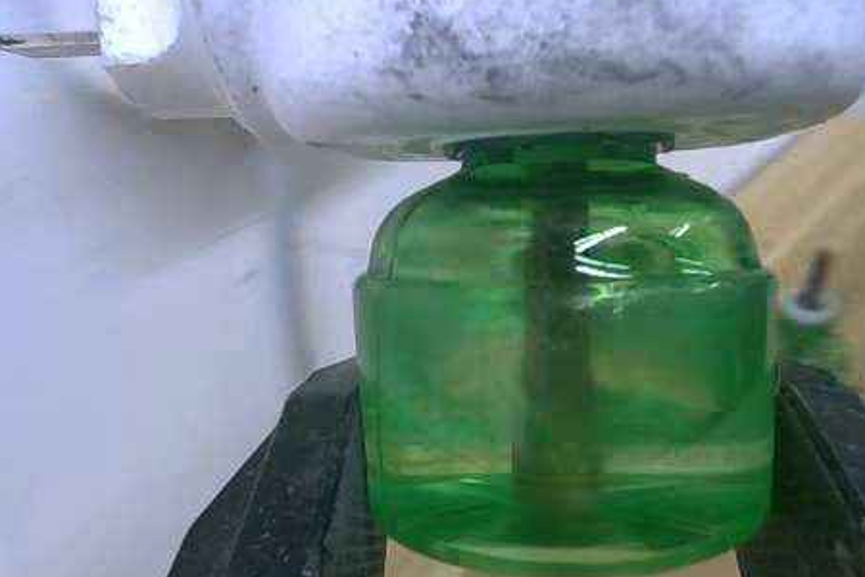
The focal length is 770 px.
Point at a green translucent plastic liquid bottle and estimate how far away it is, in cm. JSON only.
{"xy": [564, 304], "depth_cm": 6.1}
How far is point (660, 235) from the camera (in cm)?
6.4
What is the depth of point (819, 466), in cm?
6.7
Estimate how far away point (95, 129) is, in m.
0.178
